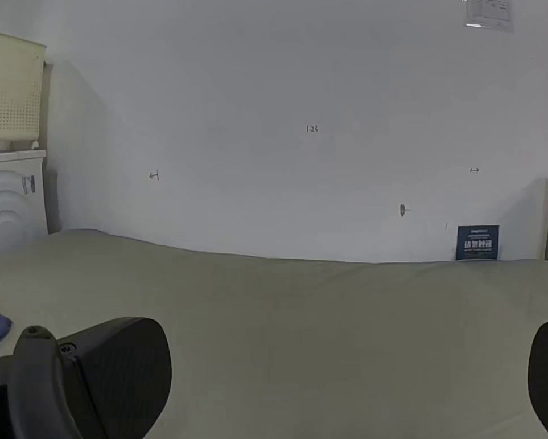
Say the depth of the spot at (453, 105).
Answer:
Its depth is about 0.967 m.
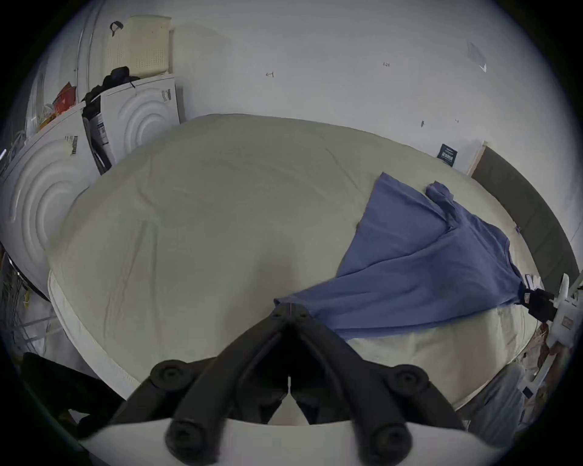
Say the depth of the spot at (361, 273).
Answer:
Its depth is about 0.203 m.
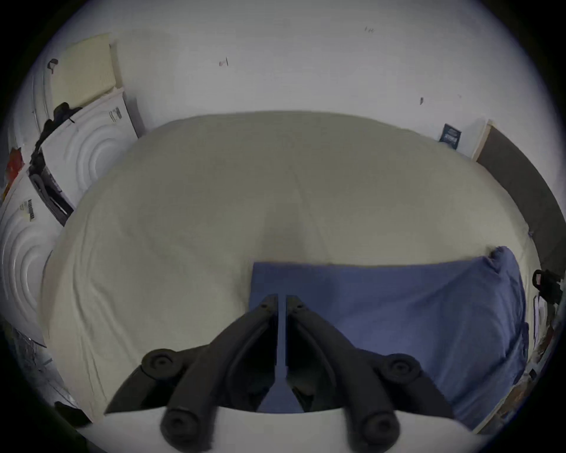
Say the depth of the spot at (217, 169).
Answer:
Its depth is about 0.300 m.
